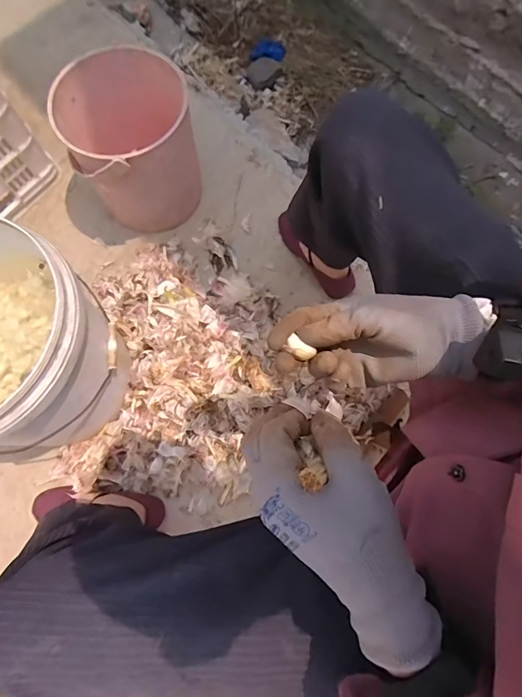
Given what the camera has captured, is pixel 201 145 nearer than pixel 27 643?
No

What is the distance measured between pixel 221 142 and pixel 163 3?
0.965 m

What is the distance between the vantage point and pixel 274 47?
1.432 meters

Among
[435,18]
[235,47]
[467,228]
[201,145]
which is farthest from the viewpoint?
[235,47]

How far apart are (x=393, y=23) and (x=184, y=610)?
1.668 meters

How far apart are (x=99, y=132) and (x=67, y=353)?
539mm

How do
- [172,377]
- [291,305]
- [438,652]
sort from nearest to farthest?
[438,652], [172,377], [291,305]

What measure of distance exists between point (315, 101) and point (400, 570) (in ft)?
4.897

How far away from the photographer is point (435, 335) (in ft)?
0.981

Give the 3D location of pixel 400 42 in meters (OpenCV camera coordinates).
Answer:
(0.457, -1.005, 1.304)

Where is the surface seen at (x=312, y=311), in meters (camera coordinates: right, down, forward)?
(0.044, -0.032, 0.340)

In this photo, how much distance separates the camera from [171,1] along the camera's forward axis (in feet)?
4.848

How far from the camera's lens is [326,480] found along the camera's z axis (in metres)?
0.241

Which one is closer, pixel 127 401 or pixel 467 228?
pixel 467 228

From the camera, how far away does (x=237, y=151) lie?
3.154 ft

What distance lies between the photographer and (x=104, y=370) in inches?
25.35

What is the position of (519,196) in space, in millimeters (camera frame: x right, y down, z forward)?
(798, -469, 1224)

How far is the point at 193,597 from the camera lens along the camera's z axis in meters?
0.300

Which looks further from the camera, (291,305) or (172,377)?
(291,305)

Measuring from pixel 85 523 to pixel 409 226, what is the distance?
0.433 metres

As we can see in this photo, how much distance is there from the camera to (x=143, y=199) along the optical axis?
0.769 meters

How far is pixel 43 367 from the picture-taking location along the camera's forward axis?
476mm

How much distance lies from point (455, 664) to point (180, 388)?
576 mm
